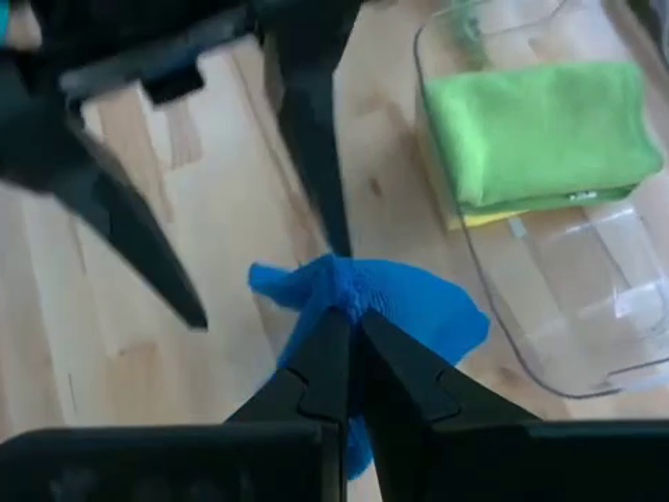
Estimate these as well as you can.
> Across, is the lime green towel seen at (x=545, y=144) bigger than 5 cm?
Yes
> How long is the lime green towel seen at (x=545, y=144) please?
14.5 cm
